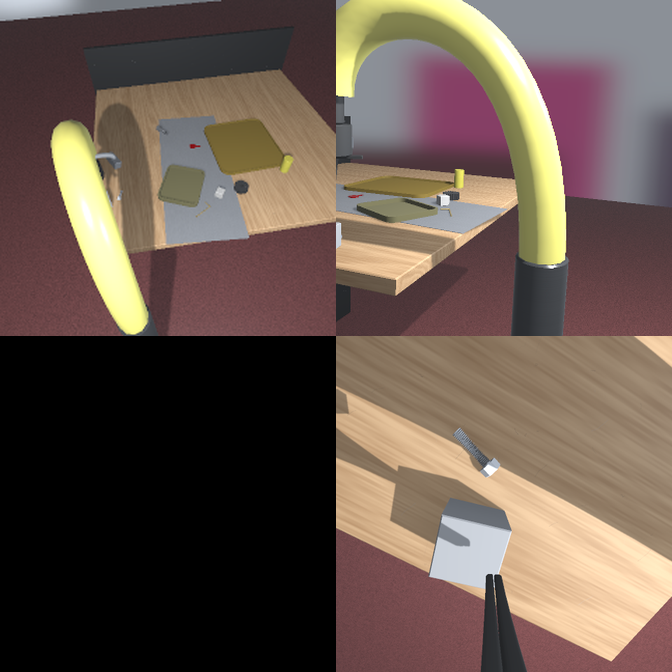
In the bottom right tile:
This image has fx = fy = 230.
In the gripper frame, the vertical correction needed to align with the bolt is 58 mm up.
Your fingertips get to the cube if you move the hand 14 mm left, 10 mm up and 20 mm forward.
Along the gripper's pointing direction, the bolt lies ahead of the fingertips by 57 mm.
